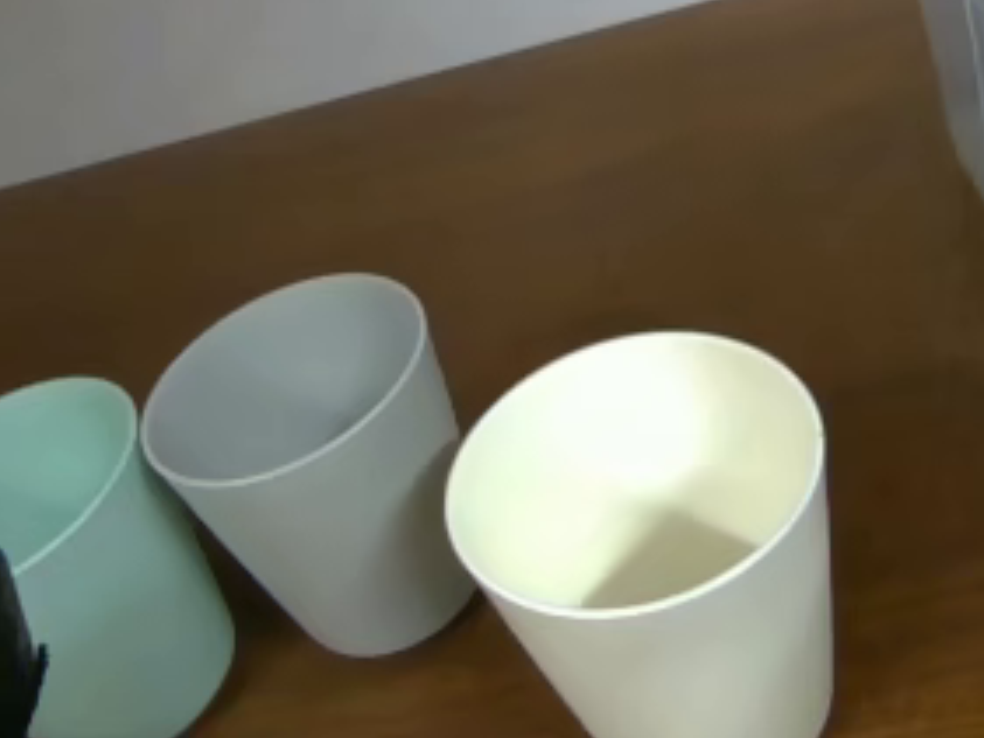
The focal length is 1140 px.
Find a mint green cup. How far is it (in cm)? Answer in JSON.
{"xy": [26, 480], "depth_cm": 32.2}
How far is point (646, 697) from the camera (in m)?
0.221
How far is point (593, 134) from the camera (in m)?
0.528
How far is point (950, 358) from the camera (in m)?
0.347
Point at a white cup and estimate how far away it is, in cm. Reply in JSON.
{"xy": [639, 515], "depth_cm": 27.7}
